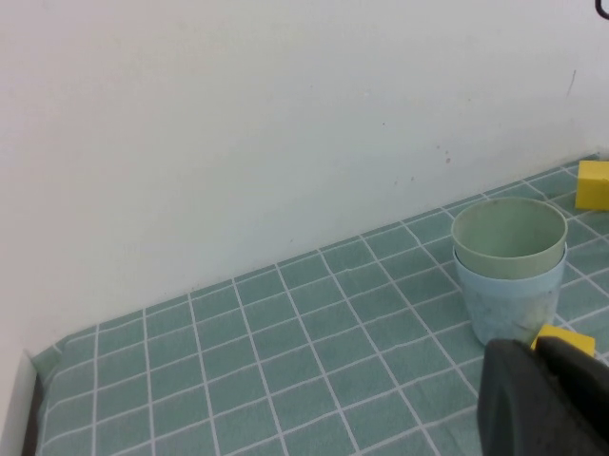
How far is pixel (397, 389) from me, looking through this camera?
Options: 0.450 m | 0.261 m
0.450 m
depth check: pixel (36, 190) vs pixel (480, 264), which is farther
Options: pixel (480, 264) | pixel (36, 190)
pixel (36, 190)
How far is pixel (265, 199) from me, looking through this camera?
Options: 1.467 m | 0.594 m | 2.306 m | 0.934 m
0.594 m
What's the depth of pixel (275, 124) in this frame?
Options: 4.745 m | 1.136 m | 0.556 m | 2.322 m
0.556 m
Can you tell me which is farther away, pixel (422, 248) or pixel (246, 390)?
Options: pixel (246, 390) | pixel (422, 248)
pixel (422, 248)
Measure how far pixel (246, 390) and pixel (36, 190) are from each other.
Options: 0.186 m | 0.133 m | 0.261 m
0.261 m
